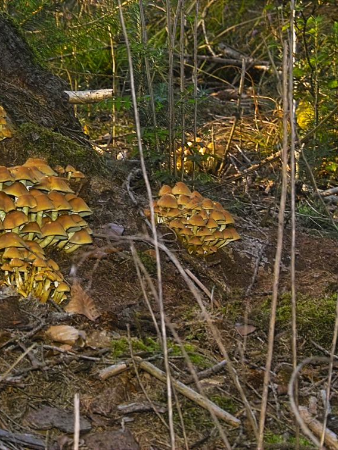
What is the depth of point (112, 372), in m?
2.42
